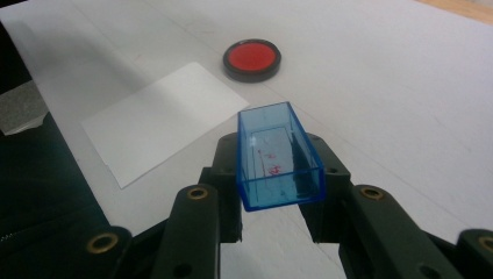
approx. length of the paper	14.6 cm
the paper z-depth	25.9 cm
